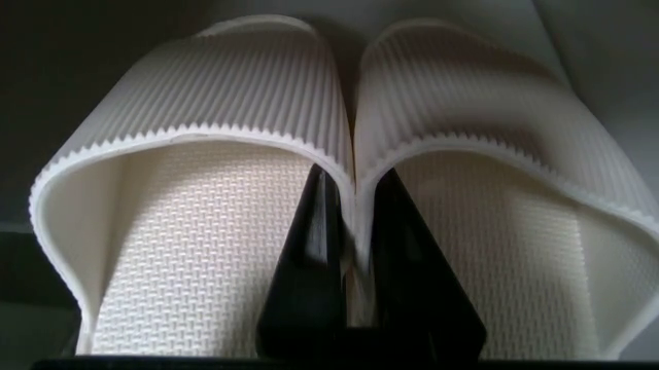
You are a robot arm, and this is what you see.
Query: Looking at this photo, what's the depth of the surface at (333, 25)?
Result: Around 11.2 inches.
